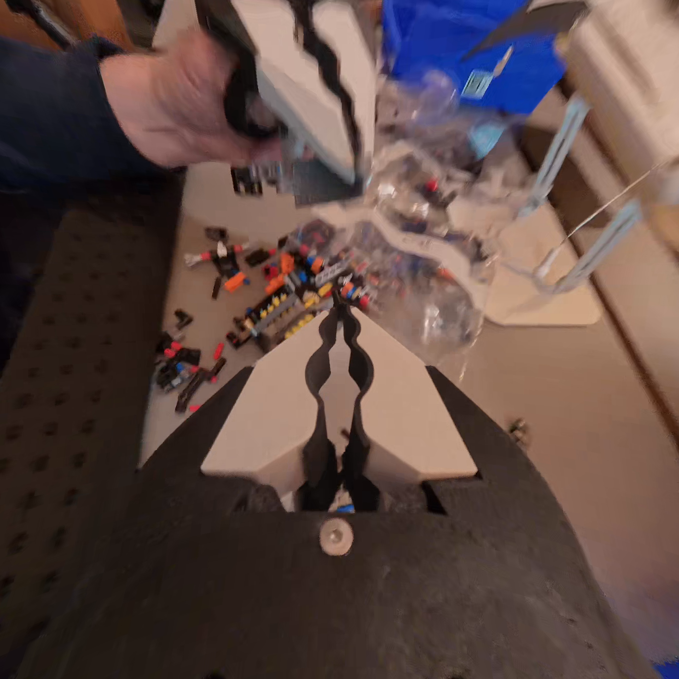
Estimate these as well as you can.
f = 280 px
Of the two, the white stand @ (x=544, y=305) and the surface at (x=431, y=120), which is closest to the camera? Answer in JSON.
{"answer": "white stand @ (x=544, y=305)"}
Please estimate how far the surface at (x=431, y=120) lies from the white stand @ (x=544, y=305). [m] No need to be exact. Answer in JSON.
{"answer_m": 0.30}
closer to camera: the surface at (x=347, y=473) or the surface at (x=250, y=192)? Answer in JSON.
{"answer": "surface at (x=250, y=192)"}
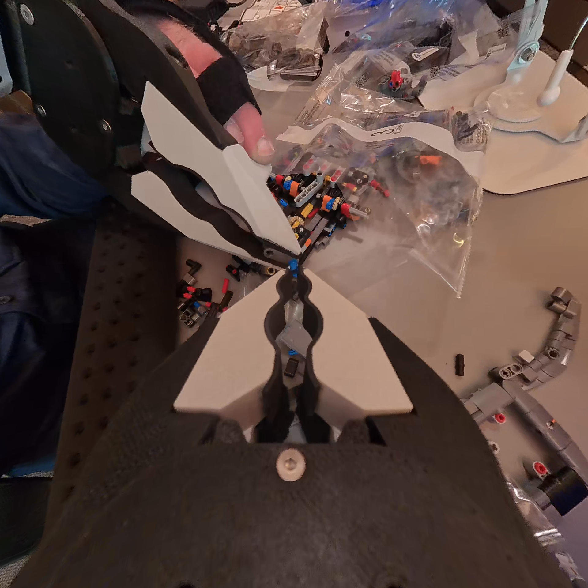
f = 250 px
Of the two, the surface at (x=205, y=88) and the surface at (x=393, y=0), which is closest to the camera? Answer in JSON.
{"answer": "surface at (x=205, y=88)"}
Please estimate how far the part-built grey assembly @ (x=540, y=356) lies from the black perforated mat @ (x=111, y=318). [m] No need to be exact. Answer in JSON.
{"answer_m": 0.36}
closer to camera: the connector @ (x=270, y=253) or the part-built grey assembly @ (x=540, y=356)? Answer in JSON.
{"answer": "connector"}
